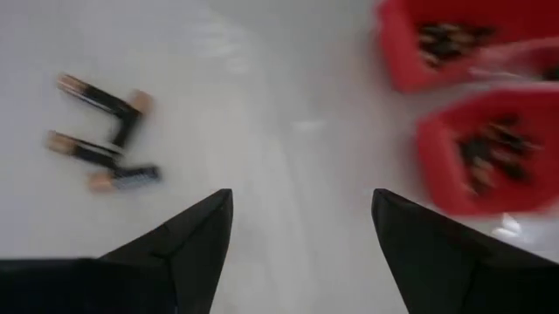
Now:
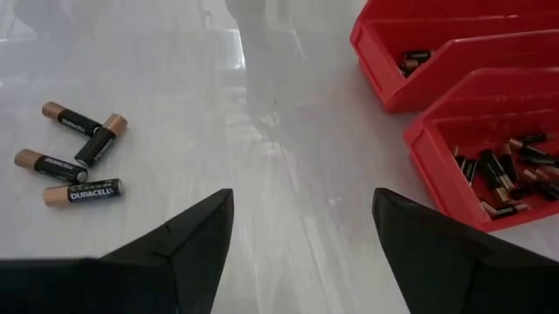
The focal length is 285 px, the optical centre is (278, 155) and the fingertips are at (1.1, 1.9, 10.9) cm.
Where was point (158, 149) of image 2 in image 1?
[186, 127]
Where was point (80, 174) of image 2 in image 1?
[118, 160]
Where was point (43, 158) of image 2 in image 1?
[77, 144]
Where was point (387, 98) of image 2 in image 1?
[404, 83]
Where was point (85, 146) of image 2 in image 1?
[115, 128]
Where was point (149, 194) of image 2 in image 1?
[185, 177]
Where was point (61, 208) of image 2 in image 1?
[104, 192]
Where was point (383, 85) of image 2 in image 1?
[401, 68]
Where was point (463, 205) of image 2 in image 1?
[453, 192]
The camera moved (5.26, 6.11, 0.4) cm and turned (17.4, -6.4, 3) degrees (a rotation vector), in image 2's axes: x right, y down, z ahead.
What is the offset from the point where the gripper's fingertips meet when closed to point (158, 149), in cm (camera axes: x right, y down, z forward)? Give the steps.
Match in image 1: (186, 127)
Lens distortion: small
Corrected for the turn = (186, 127) rotated by (-17.4, 6.4, -3) degrees = (220, 218)
Parallax in y = 218 - 149 = 69 px
Pixels from centre = 218 - 155 = 63 px
Depth = (focal length · move down - pixels from centre · move ahead) / parallax = (285 · 6.11 - 63 · 0.4) / 69 = (1741.35 - 25.2) / 69 = 1716.15 / 69 = 24.9 cm
Right of the camera = (x - centre x) · depth / focal length = (158 - 278) · 24.9 / 285 = -10.5 cm
Down from the camera = (y - centre y) · depth / focal length = (149 - 155) · 24.9 / 285 = -0.5 cm
From the fingertips = (right, down, depth) - fingertips = (-10.5, -0.5, 24.9) - (1.1, 1.9, 10.9) = (-11.6, -2.4, 14.0) cm
If I closed now, would that point be between the fingertips? no
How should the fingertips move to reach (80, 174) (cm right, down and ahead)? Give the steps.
Match in image 1: (118, 160)
Lens distortion: small
Corrected for the turn = (118, 160) rotated by (-17.4, 6.4, -3) degrees = (153, 255)
Parallax in y = 255 - 174 = 81 px
Pixels from centre = 255 - 155 = 100 px
Depth = (focal length · move down - pixels from centre · move ahead) / parallax = (285 · 6.11 - 100 · 0.4) / 81 = (1741.35 - 40) / 81 = 1701.35 / 81 = 21.0 cm
Right of the camera ≈ -14.8 cm
Down from the camera ≈ 1.5 cm
From the fingertips = (right, down, depth) - fingertips = (-14.8, 1.5, 21.0) - (1.1, 1.9, 10.9) = (-15.9, -0.4, 10.1) cm
If I closed now, would that point be between the fingertips? no
